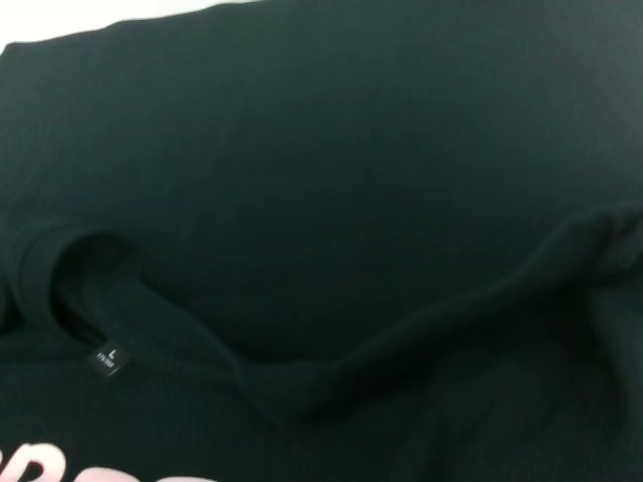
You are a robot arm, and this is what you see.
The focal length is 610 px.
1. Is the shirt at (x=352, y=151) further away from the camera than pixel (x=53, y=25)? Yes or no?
no
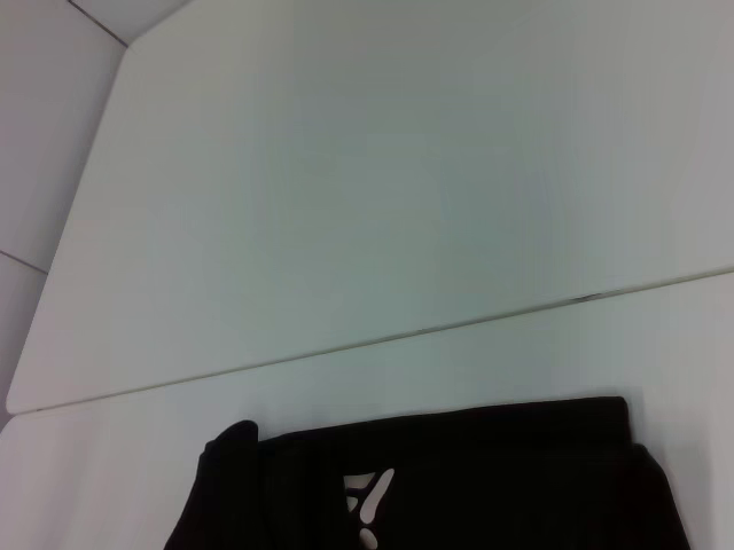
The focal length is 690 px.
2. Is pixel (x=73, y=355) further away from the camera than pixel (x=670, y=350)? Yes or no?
yes
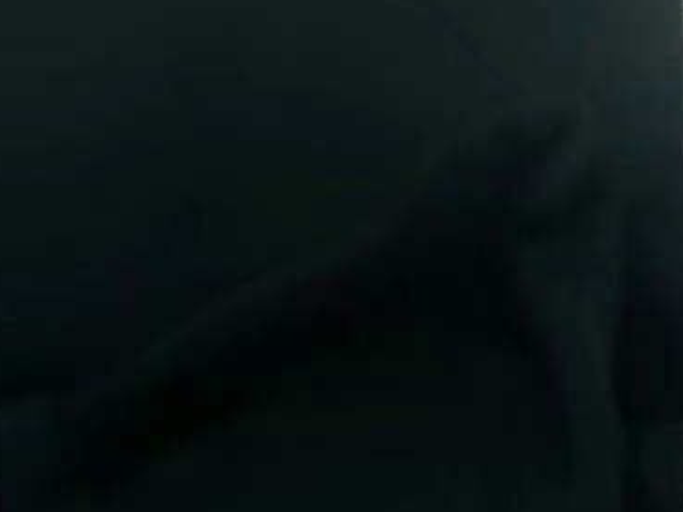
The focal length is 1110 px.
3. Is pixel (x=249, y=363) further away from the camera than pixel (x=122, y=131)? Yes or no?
no
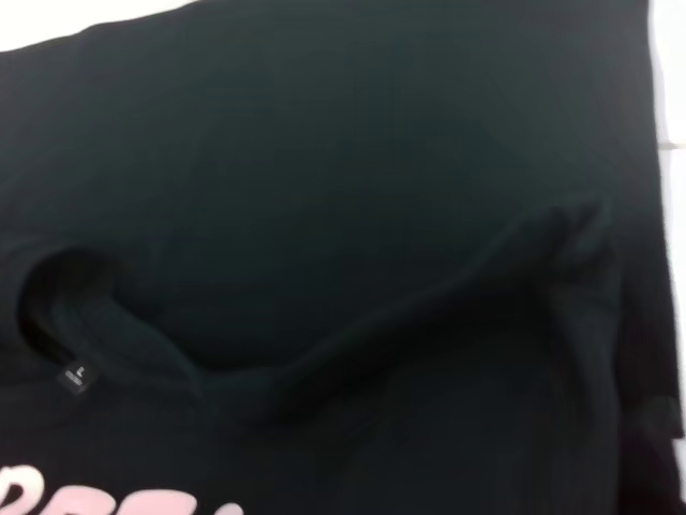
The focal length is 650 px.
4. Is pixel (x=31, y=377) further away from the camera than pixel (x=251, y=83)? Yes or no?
no
